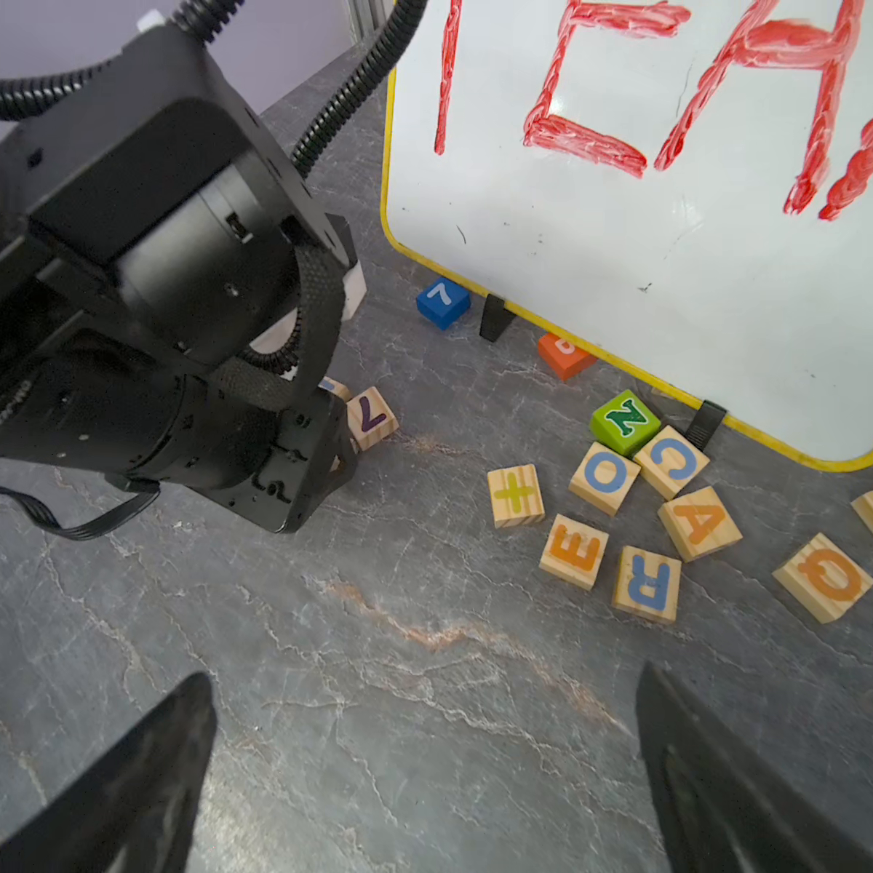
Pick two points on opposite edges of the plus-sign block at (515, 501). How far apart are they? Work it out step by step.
Real size ≈ 3.2 cm
Edge pixels: (510, 468), (520, 524)
Size in pixels = √((520 - 510)² + (524 - 468)²) = 57 px
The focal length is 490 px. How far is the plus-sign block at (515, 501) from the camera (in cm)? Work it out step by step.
Depth = focal length · real size / size in pixels = 490 · 3.2 / 57 = 27.5 cm
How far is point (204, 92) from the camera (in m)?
0.10
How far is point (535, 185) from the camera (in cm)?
30.0
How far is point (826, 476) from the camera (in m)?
0.28
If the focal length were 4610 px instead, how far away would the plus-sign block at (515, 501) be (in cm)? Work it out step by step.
Depth = focal length · real size / size in pixels = 4610 · 3.2 / 57 = 258.8 cm
